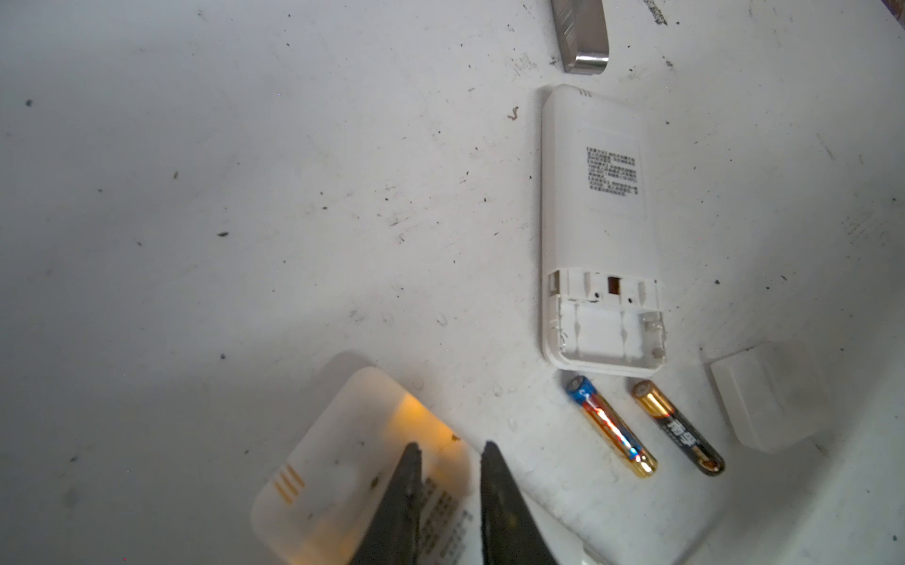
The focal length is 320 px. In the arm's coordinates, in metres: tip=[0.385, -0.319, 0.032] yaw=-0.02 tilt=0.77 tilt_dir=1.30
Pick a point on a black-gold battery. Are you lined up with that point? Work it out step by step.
Black-gold battery: pixel (648, 395)
Where the gripper would land if lowered vertically: (442, 453)
Offset right in the image ≈ 0.089 m
Offset up in the image ≈ 0.014 m
Image right, in the arm's axes = (cos(yaw), sin(yaw)) = (cos(-0.02), sin(-0.02)) = (1.000, -0.020)
Image up, in the arm's axes = (-sin(yaw), cos(yaw)) = (0.020, 1.000)
Move = offset right · image right + offset up · image up = 0.089 · (1.000, -0.020) + 0.014 · (0.020, 1.000) = (0.089, 0.012) m
Target = tip + move = (0.385, -0.319) + (0.089, 0.012) = (0.474, -0.307) m
Length of the move = √(0.089² + 0.012²) = 0.090 m
Lined up (within 0.02 m)? 0.090 ≥ 0.02, so no
